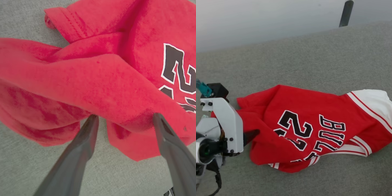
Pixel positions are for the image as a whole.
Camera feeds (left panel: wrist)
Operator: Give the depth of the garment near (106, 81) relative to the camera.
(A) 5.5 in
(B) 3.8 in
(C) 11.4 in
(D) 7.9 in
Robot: B
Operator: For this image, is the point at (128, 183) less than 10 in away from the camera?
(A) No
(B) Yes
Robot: B
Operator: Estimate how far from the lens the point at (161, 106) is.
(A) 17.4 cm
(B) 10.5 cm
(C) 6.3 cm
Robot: B
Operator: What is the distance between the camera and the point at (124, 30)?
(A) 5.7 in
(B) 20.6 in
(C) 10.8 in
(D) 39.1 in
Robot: A
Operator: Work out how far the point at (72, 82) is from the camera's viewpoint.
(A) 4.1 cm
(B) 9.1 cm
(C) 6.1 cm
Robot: B
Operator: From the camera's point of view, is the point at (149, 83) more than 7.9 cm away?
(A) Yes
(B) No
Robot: A
